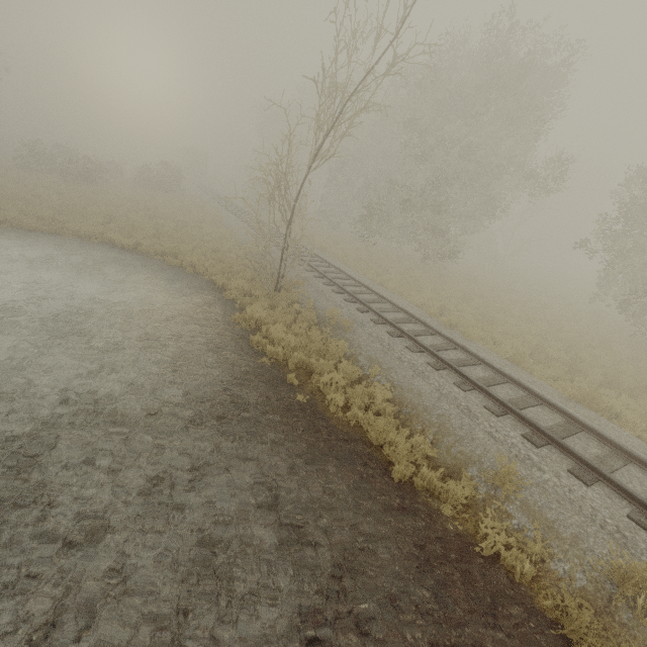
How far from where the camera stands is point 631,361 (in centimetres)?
1438

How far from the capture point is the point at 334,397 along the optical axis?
7668 millimetres

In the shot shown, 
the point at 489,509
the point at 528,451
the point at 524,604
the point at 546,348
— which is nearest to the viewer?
the point at 524,604

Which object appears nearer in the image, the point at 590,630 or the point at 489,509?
the point at 590,630

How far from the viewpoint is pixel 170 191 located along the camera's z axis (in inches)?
1369

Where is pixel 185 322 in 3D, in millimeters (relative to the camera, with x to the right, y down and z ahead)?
(-4419, -16, 10359)

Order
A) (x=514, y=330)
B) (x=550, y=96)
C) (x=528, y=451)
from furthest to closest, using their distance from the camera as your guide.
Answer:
(x=550, y=96)
(x=514, y=330)
(x=528, y=451)

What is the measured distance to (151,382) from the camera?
748cm

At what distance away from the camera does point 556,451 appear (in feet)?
22.7

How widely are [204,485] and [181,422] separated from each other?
5.36 feet

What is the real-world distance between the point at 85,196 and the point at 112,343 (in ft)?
68.5

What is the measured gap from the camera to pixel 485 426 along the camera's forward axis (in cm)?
740

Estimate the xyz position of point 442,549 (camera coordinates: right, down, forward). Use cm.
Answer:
(190, 362, 519)

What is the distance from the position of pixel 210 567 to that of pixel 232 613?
616 millimetres

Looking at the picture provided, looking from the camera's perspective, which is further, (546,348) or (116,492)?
(546,348)

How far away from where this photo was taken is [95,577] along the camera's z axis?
4023 millimetres

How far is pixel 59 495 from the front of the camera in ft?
15.8

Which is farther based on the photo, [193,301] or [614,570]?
[193,301]

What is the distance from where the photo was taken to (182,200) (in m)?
31.1

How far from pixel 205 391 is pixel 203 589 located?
4053 mm

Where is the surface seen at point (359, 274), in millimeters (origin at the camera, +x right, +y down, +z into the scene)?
(2056, -2809, 18531)

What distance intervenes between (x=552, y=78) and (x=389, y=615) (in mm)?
26434
